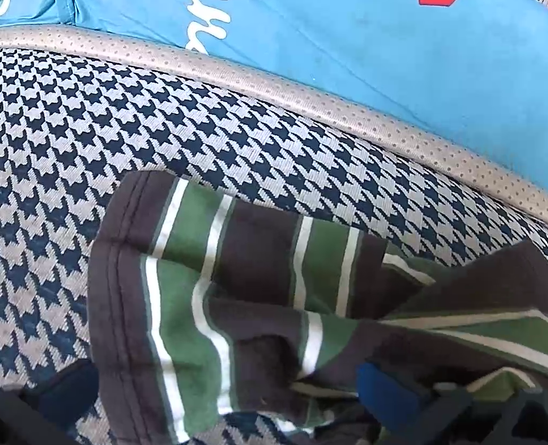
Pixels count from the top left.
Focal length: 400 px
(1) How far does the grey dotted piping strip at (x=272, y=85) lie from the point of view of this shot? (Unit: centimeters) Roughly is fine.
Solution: 32 cm
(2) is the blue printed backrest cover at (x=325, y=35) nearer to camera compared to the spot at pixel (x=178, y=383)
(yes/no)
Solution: no
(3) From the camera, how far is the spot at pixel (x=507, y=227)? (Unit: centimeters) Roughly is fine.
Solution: 29 cm
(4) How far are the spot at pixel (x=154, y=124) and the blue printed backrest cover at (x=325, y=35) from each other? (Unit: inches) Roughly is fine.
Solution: 6 in
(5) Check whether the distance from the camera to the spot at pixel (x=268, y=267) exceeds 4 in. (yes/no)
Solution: yes
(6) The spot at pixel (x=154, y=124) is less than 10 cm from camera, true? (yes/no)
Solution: no
